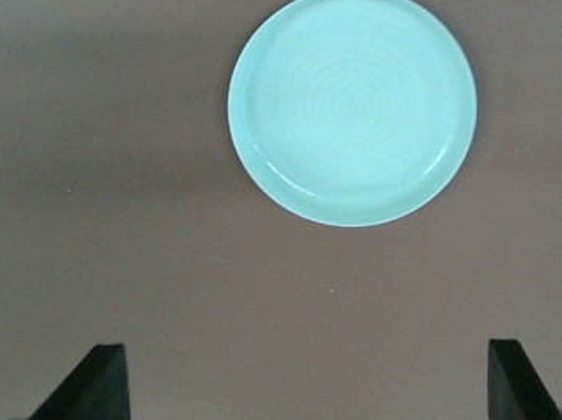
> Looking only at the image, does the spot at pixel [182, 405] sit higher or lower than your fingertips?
Lower
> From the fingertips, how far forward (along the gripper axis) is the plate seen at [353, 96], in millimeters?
About 309 millimeters
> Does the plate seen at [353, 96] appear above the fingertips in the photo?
Yes
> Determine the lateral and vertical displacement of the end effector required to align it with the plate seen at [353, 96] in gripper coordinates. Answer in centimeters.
1.3 centimeters right, 5.6 centimeters up
